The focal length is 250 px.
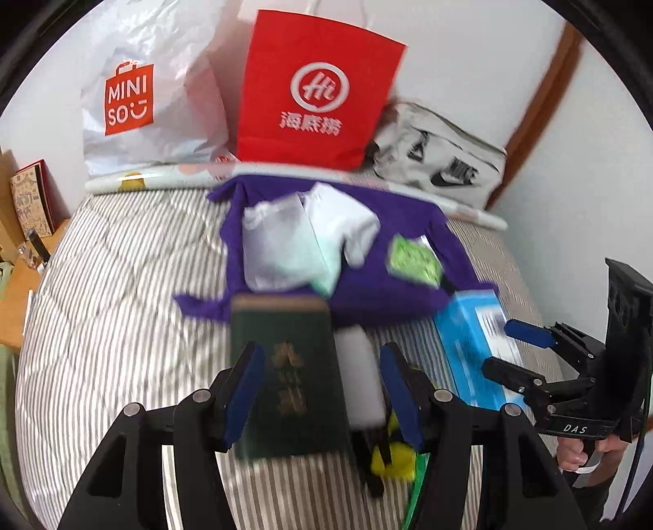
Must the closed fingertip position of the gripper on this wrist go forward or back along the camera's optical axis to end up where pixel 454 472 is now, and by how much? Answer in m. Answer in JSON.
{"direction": "back", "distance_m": 0.088}

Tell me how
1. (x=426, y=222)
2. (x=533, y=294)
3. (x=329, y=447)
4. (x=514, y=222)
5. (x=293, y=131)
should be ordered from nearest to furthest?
1. (x=329, y=447)
2. (x=293, y=131)
3. (x=426, y=222)
4. (x=533, y=294)
5. (x=514, y=222)

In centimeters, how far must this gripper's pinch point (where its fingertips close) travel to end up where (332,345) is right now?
5.1

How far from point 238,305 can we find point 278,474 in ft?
0.479

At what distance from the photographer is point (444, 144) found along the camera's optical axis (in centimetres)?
38.2

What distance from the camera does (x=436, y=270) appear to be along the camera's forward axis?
307mm

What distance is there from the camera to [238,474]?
15.3 centimetres

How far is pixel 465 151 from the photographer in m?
0.396

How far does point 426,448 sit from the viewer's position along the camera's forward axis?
0.060 meters

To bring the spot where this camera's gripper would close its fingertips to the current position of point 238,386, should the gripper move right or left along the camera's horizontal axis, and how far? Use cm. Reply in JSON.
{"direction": "left", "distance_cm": 3.0}

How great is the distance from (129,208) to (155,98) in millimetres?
160

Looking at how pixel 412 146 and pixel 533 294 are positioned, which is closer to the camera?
pixel 412 146

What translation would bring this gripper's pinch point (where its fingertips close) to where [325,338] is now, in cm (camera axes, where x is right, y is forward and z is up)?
(0.3, 5.1, -0.6)

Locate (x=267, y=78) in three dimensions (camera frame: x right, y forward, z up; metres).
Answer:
(-0.078, 0.264, 0.293)

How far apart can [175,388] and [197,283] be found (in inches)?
4.46

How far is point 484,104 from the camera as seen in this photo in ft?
1.360

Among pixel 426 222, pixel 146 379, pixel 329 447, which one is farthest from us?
pixel 426 222

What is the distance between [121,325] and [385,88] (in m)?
0.476

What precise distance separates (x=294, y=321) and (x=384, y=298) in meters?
0.143

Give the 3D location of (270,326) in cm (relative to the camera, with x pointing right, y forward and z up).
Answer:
(-3.7, 17.4, -3.1)

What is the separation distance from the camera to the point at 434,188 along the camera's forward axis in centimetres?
43.2

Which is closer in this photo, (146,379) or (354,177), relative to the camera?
(146,379)

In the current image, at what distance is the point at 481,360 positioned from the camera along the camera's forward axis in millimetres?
215

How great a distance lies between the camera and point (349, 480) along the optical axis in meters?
0.172

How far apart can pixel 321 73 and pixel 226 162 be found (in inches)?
7.65

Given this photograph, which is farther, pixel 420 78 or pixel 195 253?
pixel 420 78

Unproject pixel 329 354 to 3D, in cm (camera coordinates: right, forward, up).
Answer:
(0.5, 17.5, -5.1)
